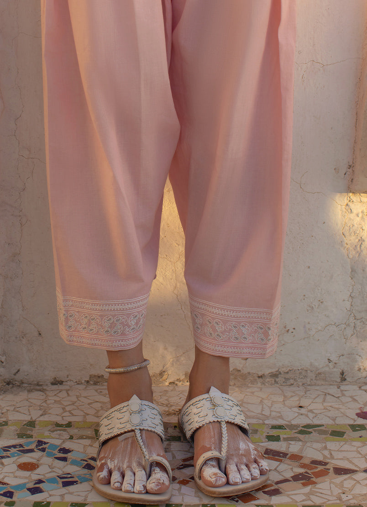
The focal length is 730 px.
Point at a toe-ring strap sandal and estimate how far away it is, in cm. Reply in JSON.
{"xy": [221, 415], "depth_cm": 105.3}
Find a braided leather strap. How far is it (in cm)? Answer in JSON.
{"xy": [212, 413], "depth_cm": 106.0}
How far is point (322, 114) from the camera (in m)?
1.283
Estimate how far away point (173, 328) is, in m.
1.330
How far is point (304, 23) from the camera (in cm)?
126.2
